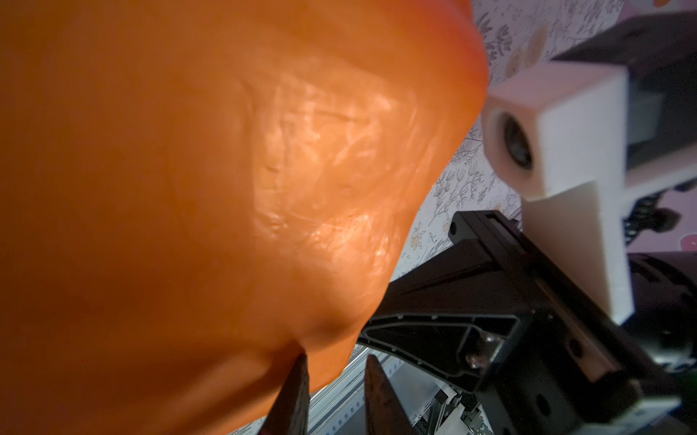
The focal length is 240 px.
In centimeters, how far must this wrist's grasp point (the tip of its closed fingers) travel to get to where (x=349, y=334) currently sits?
1.3

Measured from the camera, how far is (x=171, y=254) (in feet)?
0.168

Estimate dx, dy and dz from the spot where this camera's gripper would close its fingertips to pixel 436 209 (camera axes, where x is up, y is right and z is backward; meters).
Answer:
(0.070, 0.109, -0.173)

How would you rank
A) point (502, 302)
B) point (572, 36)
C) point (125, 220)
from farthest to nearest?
1. point (572, 36)
2. point (502, 302)
3. point (125, 220)

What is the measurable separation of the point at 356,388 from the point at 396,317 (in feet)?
0.906

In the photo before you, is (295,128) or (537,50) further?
(537,50)

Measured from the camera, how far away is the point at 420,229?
26.3cm

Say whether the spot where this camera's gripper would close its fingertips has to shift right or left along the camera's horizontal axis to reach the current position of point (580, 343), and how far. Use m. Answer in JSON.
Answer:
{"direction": "right", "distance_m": 0.090}

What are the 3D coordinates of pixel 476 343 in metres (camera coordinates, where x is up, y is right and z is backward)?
(-0.052, 0.067, -0.118)

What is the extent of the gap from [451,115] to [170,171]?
0.065 metres

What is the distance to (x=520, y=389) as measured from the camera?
0.112 meters

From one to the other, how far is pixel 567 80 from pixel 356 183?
0.060 m

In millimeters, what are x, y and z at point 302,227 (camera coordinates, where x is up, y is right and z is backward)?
(0, -9, -60)

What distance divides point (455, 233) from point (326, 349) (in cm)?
10.2

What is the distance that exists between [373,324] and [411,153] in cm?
8.4

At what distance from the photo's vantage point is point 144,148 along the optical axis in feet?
0.138

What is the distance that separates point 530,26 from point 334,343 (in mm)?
314

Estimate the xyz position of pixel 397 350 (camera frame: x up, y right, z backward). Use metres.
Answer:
(-0.060, 0.031, -0.127)

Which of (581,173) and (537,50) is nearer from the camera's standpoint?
(581,173)

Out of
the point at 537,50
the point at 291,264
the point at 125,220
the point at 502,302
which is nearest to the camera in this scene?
the point at 125,220

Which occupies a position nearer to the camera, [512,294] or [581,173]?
[581,173]

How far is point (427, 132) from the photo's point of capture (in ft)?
0.200

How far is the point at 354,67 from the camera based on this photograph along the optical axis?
0.047 meters

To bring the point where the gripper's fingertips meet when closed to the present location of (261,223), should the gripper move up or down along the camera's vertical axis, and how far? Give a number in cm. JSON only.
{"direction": "up", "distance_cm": 5.2}

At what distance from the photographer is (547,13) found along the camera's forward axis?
23.6 centimetres

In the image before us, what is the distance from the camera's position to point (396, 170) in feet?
0.207

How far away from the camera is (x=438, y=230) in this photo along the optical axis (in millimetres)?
289
